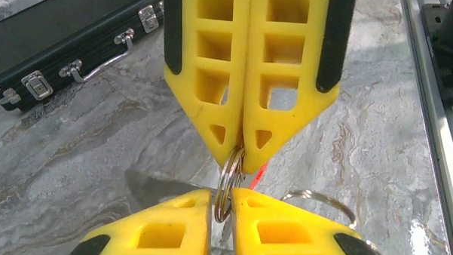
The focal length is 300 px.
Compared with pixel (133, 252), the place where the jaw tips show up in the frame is higher.
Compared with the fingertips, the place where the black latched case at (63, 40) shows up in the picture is higher.
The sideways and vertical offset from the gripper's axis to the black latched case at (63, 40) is 224 mm left and 41 mm down.
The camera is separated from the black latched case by 424 mm.
